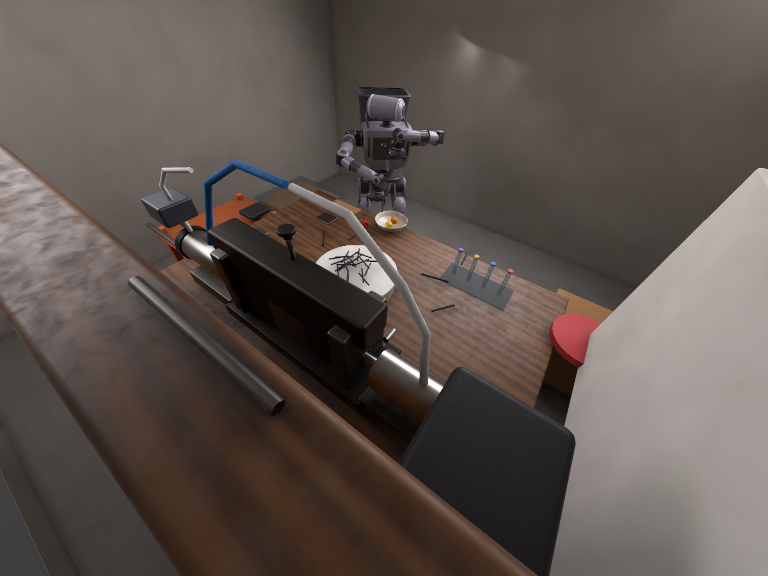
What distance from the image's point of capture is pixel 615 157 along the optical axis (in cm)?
233.0

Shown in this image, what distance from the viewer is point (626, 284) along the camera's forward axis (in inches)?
111.42

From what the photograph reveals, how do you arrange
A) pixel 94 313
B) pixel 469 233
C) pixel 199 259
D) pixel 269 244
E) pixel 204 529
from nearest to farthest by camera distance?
pixel 204 529 → pixel 94 313 → pixel 269 244 → pixel 199 259 → pixel 469 233

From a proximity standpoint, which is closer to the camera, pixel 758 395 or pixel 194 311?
pixel 194 311

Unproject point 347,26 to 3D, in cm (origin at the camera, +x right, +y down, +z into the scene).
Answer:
(-38.1, -272.8, 295.9)

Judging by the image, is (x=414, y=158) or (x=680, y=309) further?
(x=414, y=158)

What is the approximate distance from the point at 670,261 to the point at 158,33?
10.745 ft

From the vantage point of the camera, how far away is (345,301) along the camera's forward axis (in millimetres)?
860

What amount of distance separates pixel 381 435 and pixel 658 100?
288.8 cm

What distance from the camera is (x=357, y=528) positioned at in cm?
25.5

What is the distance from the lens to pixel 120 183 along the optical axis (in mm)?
2219

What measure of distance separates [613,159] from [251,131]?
130.95 inches

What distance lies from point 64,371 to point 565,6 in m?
3.17

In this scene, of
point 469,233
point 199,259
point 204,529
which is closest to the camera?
point 204,529

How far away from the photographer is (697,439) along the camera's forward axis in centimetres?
51.5

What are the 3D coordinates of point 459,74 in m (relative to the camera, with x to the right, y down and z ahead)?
(0.699, -1.978, 2.628)

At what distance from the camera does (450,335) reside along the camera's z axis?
1.35m

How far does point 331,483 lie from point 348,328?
1.852 ft

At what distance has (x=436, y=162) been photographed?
3.25m

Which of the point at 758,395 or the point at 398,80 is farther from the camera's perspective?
the point at 398,80

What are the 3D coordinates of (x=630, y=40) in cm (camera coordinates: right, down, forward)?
(168.5, -169.2, 193.9)

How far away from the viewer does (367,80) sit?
10.389ft

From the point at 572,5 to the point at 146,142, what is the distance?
3.32 meters
